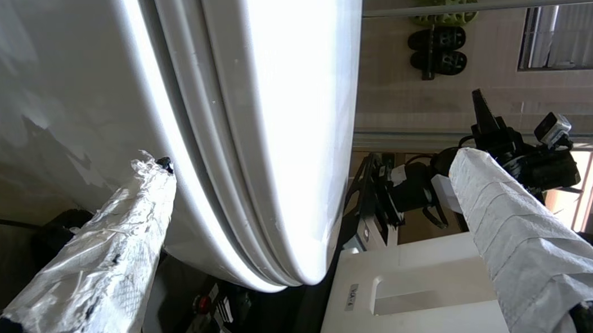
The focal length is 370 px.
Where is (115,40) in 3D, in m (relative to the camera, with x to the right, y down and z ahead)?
(-0.066, -0.046, 0.132)

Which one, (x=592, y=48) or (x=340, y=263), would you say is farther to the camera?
(x=592, y=48)

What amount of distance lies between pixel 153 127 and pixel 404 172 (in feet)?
2.059

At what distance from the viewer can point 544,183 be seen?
25.16 inches

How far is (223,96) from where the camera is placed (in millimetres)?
149

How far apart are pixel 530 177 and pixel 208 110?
66.8 cm

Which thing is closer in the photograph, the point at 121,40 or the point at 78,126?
the point at 121,40

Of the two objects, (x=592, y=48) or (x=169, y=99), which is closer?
(x=169, y=99)

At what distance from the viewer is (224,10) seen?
0.130m

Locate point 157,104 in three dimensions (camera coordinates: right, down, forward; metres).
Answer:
(-0.056, -0.025, 0.147)

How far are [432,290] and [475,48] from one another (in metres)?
1.479

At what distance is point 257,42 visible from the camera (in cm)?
13.9

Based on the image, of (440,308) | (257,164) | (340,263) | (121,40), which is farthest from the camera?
(340,263)

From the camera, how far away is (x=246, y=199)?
182mm

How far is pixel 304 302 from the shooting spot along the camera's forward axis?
45.6 cm

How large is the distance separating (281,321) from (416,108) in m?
1.459

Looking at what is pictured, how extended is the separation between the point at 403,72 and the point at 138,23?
5.579 ft

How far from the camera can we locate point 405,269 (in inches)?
16.70

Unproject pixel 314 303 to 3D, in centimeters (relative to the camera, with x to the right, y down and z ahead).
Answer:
(2.2, 17.0, 44.4)

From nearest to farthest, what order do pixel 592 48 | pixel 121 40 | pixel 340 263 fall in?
pixel 121 40, pixel 340 263, pixel 592 48

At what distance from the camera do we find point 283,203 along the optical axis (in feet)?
0.622

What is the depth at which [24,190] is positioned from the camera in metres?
0.529

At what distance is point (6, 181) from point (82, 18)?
50.5 centimetres
